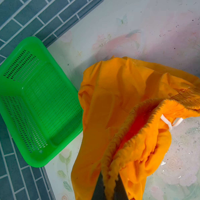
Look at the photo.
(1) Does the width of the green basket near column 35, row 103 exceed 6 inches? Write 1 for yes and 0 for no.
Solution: 1
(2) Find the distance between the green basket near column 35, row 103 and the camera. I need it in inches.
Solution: 18.8
